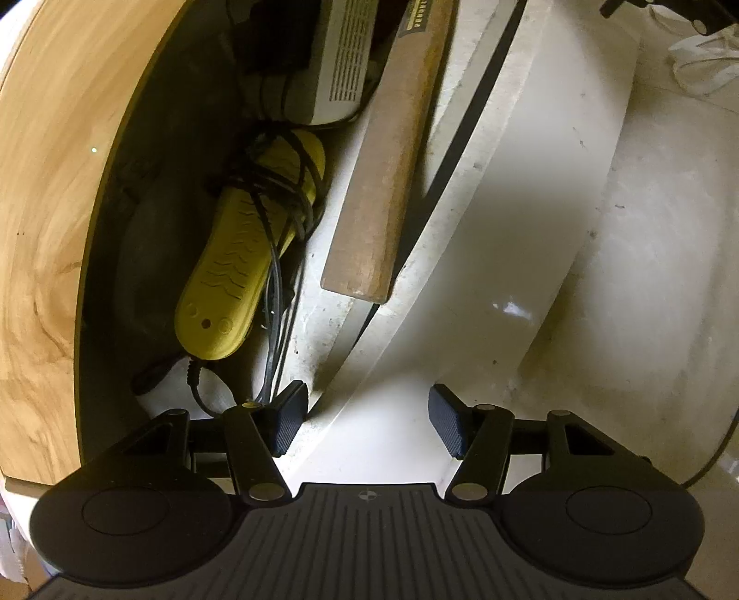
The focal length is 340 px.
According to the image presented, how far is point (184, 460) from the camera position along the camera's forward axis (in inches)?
2.70

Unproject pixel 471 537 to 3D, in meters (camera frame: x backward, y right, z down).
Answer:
(-0.047, 0.018, 0.038)

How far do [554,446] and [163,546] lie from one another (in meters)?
0.087

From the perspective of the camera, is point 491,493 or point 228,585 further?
point 491,493

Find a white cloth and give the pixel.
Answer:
(706, 60)

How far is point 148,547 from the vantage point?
0.038 meters

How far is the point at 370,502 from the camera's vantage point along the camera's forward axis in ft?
0.190

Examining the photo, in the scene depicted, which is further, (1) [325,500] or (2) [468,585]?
(1) [325,500]

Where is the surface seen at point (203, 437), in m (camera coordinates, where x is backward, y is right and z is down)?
(-0.085, -0.046, 0.036)

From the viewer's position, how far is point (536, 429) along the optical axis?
0.286ft

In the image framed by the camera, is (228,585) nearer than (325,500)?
Yes

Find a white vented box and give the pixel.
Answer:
(347, 55)

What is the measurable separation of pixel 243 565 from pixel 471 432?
77 millimetres

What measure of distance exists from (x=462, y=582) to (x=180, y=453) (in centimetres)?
6.8

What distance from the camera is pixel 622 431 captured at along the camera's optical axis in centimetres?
11.0

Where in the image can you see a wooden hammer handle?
(393, 153)

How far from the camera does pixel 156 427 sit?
0.270 feet

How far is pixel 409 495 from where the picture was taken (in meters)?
0.060

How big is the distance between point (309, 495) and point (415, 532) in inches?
0.86

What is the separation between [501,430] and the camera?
8.4cm

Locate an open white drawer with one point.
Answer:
(530, 153)
